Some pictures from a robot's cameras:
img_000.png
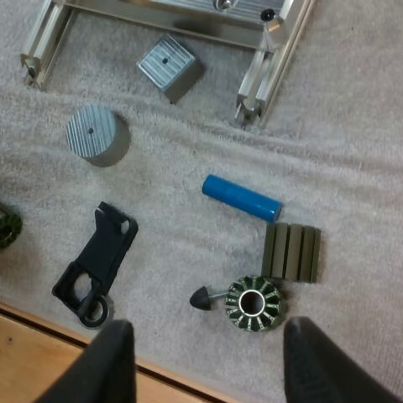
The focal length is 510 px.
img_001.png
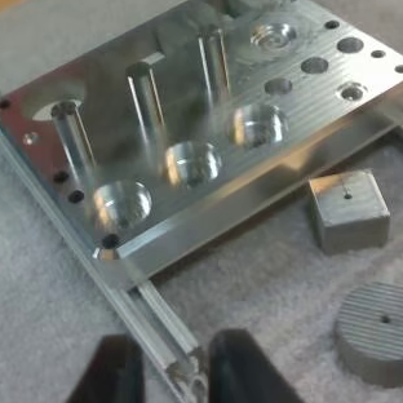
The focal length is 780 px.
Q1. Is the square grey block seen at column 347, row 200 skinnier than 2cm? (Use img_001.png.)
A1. Nope.

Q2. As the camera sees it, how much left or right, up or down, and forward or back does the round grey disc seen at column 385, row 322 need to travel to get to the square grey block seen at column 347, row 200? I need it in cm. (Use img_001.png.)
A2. 0.4cm to the left, 6.2cm up, 5.9cm forward.

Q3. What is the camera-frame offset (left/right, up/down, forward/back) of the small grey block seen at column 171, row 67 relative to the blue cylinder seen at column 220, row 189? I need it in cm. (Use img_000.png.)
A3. 4.0cm to the left, 10.4cm up, 1.9cm forward.

